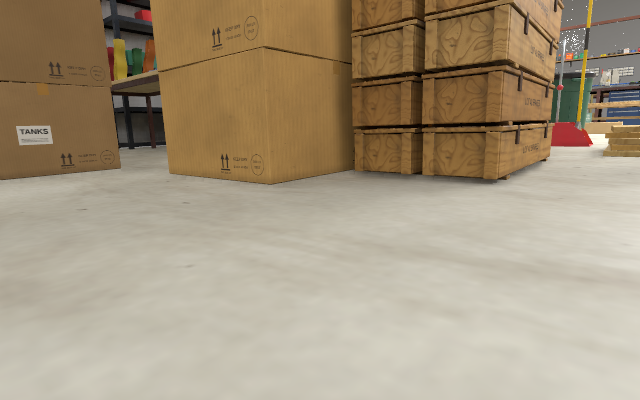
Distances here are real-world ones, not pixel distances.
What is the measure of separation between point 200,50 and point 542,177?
1.522 meters

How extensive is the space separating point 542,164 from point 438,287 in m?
1.713

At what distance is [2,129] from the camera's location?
1.883m

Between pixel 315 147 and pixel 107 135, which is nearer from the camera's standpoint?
pixel 315 147

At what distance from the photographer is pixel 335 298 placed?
0.477m

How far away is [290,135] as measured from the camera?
59.81 inches

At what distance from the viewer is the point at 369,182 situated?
1450 mm

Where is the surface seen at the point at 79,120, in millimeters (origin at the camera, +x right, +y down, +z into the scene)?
(-1407, -465, 2142)

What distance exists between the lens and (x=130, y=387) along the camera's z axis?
0.321 meters

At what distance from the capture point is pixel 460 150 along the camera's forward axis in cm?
140.5

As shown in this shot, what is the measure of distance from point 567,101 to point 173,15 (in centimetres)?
461.6

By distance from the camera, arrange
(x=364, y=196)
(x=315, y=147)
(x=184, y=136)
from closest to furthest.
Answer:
(x=364, y=196) → (x=315, y=147) → (x=184, y=136)

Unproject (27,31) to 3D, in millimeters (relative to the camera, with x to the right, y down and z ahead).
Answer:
(-1533, -883, 1919)

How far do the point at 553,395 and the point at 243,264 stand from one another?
0.446 metres

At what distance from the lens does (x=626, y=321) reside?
0.402m

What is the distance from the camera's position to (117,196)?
130.4cm

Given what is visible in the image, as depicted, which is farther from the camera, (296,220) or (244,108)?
(244,108)

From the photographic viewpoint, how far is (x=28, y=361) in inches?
14.29

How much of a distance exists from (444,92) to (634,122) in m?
8.809

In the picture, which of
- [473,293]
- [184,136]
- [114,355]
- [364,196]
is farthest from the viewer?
[184,136]

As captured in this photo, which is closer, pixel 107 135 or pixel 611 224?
pixel 611 224

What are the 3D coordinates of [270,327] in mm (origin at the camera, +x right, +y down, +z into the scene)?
(-56, 143, 412)

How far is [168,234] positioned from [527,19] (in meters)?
1.438
